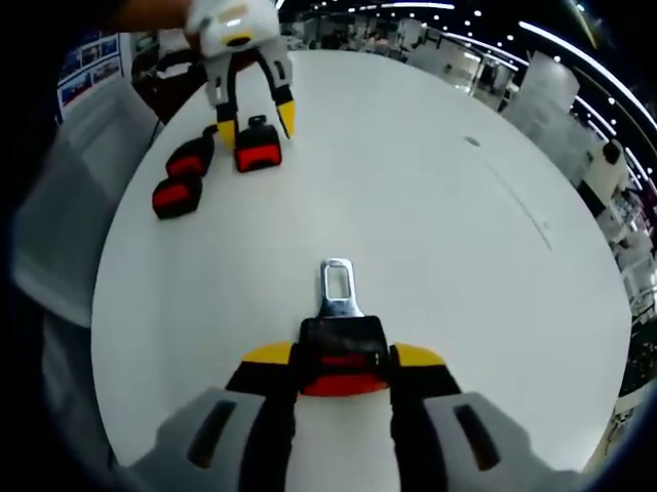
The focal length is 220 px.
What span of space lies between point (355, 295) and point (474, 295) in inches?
4.12

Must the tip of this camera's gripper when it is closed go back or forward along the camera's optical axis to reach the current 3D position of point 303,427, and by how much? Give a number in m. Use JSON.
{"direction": "back", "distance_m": 0.027}

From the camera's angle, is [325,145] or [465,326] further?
[325,145]

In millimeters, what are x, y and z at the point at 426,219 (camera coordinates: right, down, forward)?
(87, -30, 193)

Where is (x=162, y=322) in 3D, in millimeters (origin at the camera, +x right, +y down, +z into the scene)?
(-132, 55, 122)

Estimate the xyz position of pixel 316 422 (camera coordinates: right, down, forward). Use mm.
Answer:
(-11, 104, 102)

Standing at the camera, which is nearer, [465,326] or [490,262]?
[465,326]

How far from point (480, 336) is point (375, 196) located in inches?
6.28

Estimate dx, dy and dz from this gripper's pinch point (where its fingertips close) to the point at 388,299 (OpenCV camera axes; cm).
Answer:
(3.4, -2.7, 2.4)

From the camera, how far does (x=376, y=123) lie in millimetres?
301

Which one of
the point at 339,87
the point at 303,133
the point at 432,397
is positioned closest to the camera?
the point at 432,397

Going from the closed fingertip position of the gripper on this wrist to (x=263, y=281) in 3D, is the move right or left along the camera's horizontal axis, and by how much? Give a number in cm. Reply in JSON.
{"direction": "left", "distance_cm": 5.5}

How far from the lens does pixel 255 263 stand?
0.512 feet

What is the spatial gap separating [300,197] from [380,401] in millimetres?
178

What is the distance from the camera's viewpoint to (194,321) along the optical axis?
12.7cm

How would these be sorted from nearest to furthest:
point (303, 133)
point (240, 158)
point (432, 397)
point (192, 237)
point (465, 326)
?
point (432, 397) < point (465, 326) < point (192, 237) < point (240, 158) < point (303, 133)

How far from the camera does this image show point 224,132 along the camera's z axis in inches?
7.53

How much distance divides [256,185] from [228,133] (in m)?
0.074

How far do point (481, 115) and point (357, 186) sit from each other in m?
0.674

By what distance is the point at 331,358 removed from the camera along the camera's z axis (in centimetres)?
10.1

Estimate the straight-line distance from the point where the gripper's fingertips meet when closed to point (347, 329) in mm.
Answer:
22

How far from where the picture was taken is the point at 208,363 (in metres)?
0.113

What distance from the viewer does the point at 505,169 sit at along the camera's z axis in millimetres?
290

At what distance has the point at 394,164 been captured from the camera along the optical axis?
0.238 m

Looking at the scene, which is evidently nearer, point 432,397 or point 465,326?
point 432,397

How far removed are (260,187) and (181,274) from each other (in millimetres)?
112

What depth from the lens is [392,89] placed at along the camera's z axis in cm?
45.5
